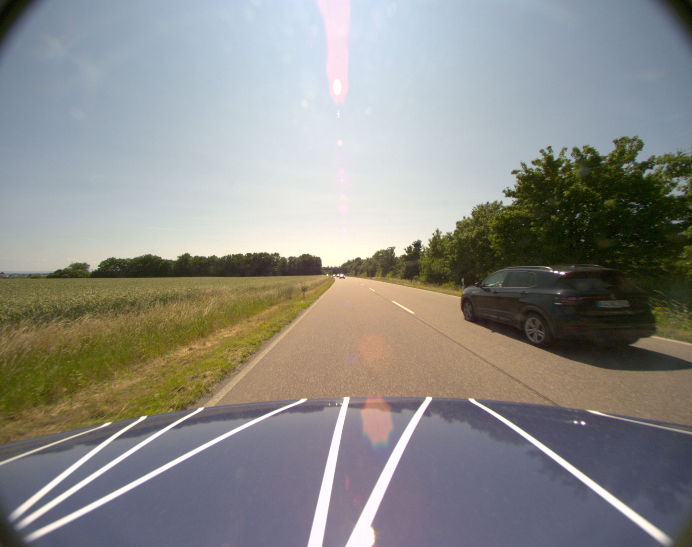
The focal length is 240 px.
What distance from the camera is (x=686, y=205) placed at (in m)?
9.26

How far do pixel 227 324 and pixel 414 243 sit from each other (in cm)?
3763

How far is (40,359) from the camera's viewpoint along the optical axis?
4.42 meters

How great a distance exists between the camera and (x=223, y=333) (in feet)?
26.4

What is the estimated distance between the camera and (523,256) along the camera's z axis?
13169 millimetres

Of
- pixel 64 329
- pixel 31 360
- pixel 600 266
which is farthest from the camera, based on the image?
pixel 600 266

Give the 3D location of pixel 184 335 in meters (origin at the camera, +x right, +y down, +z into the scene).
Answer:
(-4.18, 1.52, 6.26)

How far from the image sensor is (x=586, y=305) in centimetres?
401

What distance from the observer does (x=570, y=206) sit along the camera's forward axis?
10.5 metres

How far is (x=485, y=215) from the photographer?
2229 cm

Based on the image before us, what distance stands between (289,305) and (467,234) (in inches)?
636

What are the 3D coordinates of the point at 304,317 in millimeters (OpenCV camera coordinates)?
(-1694, 1640, 9589)

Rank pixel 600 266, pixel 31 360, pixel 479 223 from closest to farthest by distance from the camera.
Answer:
pixel 31 360 < pixel 600 266 < pixel 479 223

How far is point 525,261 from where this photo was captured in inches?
523

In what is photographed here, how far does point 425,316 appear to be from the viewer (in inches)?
354

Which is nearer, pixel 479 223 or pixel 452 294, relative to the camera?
pixel 452 294

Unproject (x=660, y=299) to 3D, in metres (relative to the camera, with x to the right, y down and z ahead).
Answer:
(3.73, 0.27, 2.90)

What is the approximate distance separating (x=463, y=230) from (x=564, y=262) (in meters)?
12.3

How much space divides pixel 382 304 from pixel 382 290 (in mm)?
10539

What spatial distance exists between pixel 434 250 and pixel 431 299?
19999mm

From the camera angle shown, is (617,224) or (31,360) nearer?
(31,360)

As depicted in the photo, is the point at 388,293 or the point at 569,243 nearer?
the point at 569,243

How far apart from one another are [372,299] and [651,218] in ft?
41.8
